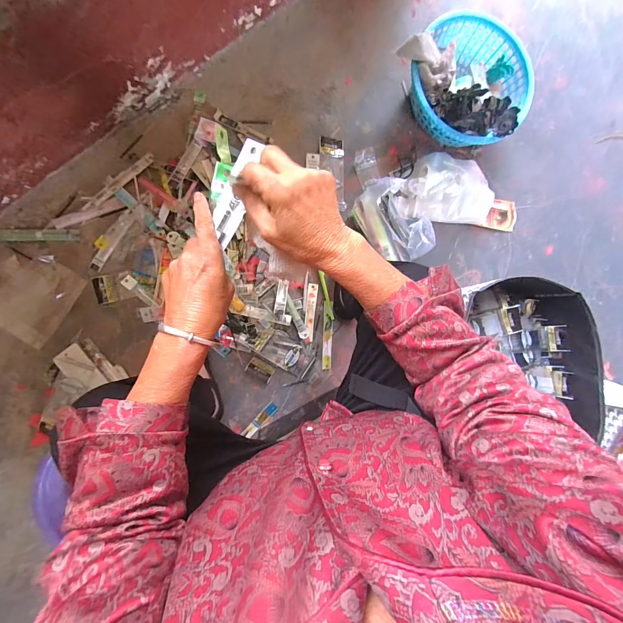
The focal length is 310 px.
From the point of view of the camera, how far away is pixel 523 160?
0.90 metres

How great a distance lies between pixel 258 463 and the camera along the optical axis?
0.29 meters

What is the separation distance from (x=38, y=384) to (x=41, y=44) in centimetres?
66.7

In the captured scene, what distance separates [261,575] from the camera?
0.569 feet

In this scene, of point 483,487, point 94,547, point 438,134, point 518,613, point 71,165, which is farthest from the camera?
point 438,134

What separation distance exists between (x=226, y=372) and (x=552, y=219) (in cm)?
101.8

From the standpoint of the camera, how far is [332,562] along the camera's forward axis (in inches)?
6.56

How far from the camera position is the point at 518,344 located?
2.545ft

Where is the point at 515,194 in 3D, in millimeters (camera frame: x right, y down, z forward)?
(597, -342, 894)

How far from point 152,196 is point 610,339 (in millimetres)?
1400

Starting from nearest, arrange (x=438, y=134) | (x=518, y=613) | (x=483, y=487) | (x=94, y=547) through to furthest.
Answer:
(x=518, y=613) → (x=483, y=487) → (x=94, y=547) → (x=438, y=134)

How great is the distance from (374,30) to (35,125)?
2.901ft

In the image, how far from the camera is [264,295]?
2.489ft

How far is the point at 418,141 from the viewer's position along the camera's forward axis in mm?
846

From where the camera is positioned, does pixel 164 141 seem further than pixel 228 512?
Yes

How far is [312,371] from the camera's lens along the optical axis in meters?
0.78

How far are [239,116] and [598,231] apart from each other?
1.09 metres

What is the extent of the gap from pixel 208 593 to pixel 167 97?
3.190 feet

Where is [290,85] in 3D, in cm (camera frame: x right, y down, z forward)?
(-5.6, -60.3, 81.5)

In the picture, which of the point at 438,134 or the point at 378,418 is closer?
the point at 378,418

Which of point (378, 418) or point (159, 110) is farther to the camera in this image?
point (159, 110)

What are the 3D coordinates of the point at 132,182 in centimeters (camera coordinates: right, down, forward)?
(-43.2, -31.2, 73.6)

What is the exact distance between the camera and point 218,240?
0.31 m
